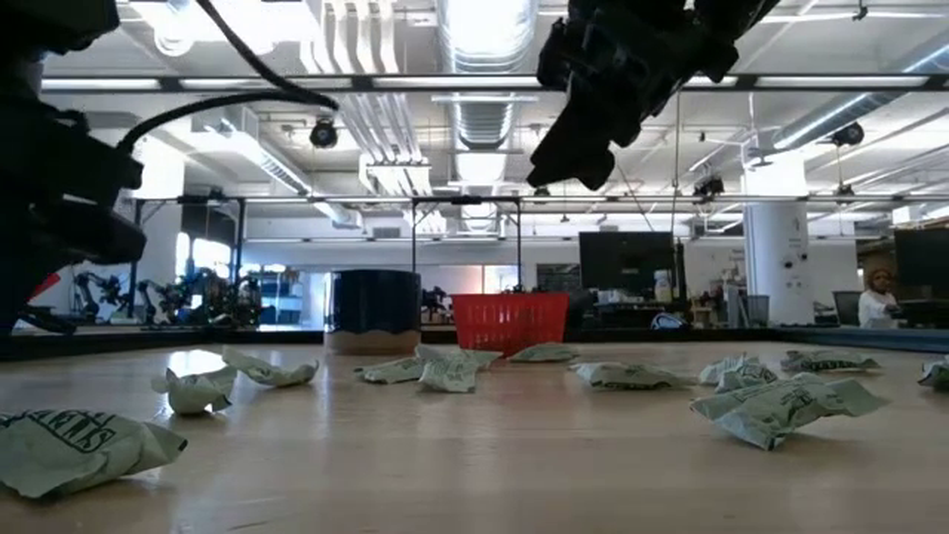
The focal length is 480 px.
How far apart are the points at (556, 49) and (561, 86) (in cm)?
4.4
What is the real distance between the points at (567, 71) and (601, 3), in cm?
7.2
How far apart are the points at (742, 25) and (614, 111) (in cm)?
18.1
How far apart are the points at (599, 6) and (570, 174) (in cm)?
16.0
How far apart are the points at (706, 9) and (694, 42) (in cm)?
4.4
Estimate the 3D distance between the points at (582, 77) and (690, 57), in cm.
11.4
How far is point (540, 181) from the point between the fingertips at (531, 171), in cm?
1.7
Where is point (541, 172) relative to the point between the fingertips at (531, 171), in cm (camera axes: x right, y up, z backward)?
1.1, 0.2, -1.6
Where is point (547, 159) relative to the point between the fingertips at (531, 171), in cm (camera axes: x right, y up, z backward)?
1.1, 0.5, 2.0
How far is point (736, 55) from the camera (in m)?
0.420
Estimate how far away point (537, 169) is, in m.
0.418
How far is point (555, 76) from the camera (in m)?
0.443
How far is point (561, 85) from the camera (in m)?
0.449
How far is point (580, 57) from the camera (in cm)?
40.9
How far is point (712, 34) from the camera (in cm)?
42.0
